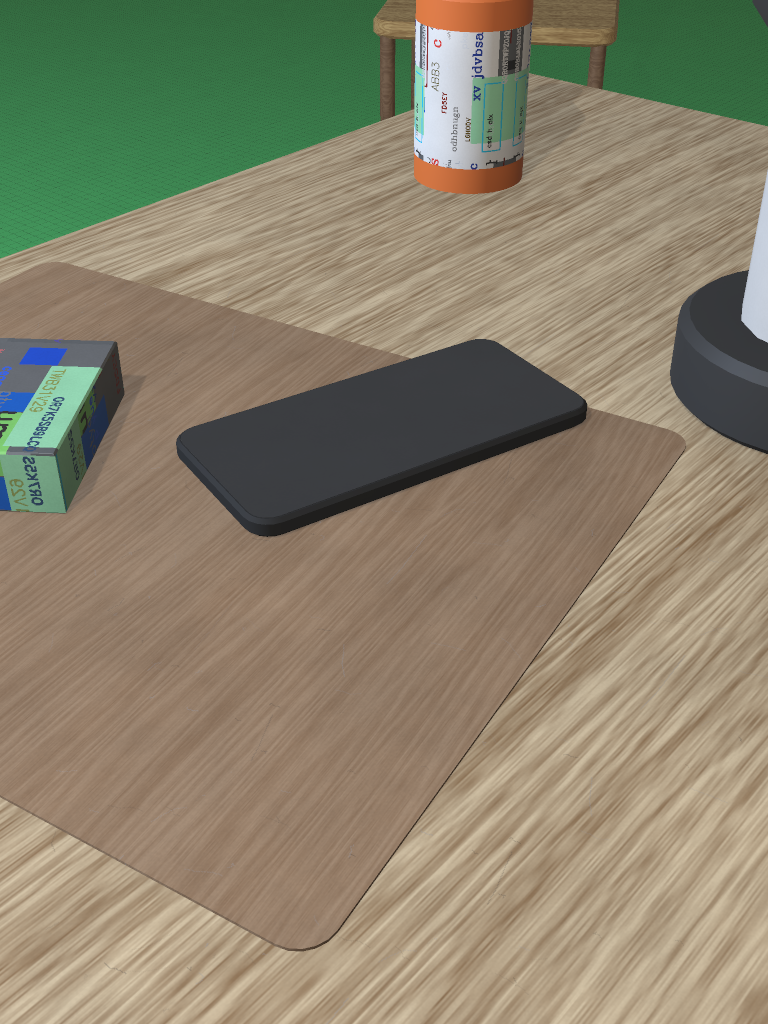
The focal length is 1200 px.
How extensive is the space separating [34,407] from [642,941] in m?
0.29

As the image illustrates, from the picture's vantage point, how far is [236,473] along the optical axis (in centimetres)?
45.3

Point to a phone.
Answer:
(375, 434)

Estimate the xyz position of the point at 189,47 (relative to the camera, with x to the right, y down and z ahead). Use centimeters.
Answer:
(-61.0, -145.8, 375.3)

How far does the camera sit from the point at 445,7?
2.164 ft

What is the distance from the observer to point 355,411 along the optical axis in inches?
19.31

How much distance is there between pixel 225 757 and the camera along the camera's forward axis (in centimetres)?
34.7

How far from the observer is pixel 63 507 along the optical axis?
0.44 m

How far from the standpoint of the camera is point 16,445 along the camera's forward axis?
1.428 ft

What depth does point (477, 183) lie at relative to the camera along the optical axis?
2.337ft

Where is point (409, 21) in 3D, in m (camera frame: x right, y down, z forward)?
(0.046, -0.879, 2.142)

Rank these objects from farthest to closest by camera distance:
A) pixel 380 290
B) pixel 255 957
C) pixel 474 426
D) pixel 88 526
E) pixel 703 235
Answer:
pixel 703 235, pixel 380 290, pixel 474 426, pixel 88 526, pixel 255 957

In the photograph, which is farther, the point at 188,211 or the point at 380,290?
the point at 188,211

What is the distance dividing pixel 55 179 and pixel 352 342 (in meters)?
2.46

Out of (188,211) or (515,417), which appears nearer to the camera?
(515,417)

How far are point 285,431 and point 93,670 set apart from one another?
14.0 cm

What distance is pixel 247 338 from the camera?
22.10 inches

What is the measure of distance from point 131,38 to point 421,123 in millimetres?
3492
